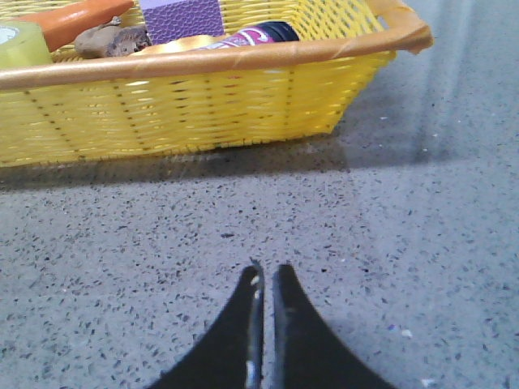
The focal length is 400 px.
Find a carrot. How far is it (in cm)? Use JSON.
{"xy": [63, 23], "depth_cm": 37.1}
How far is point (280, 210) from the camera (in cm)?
20.2
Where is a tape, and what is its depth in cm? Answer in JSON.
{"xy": [22, 40], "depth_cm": 27.9}
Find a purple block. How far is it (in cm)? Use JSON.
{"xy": [172, 19], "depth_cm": 30.7}
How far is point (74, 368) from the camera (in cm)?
14.4
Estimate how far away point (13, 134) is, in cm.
21.0
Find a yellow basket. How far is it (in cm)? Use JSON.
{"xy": [69, 109], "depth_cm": 19.4}
